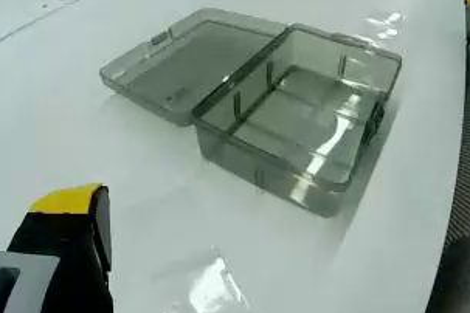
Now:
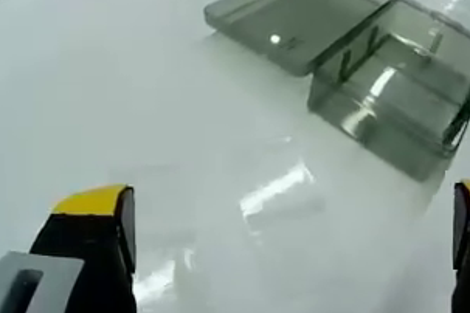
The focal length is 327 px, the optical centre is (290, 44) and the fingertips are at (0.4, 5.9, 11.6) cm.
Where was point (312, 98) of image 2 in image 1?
[205, 146]
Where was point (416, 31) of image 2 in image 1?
[319, 57]
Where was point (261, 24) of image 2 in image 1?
[155, 78]
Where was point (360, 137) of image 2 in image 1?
[258, 179]
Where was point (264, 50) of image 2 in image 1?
[155, 105]
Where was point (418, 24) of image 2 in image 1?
[319, 49]
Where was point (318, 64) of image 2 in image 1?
[201, 111]
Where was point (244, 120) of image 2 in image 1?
[143, 177]
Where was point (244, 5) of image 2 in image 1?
[140, 61]
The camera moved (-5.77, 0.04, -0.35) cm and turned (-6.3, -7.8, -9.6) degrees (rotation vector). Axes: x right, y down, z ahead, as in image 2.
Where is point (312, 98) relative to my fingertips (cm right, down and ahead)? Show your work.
Same point in image 1: (205, 146)
Lens distortion: too large to triangulate
Estimated depth ≈ 24.1 cm
Right of the camera = (x − centre x) × depth / focal length = (312 − 290) × 24.1 / 327 = 1.6 cm
Down from the camera = (y − centre y) × depth / focal length = (98 − 44) × 24.1 / 327 = 4.0 cm
Offset = (right, down, depth) − fingertips = (1.6, 4.0, 24.1) − (0.4, 5.9, 11.6) = (1.2, -1.9, 12.5) cm
Between the fingers? no
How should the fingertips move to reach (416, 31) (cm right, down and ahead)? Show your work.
Same point in image 1: (319, 57)
Lens distortion: too large to triangulate
Estimated depth ≈ 32.3 cm
Right of the camera ≈ 13.1 cm
Down from the camera ≈ -1.3 cm
Offset = (right, down, depth) − fingertips = (13.1, -1.3, 32.3) − (0.4, 5.9, 11.6) = (12.7, -7.2, 20.7) cm
Between the fingers? no
